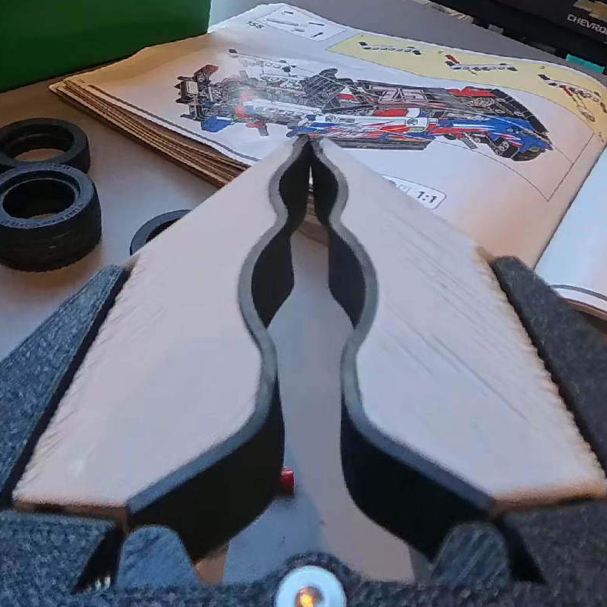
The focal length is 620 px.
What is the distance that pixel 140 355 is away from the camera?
82mm

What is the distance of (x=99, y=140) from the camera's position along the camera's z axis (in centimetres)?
30.4

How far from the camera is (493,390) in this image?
0.078 meters

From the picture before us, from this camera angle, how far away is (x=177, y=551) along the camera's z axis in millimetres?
63

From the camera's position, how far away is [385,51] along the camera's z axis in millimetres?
372

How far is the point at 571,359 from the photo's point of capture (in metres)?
0.081

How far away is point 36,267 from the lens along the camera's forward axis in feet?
0.789
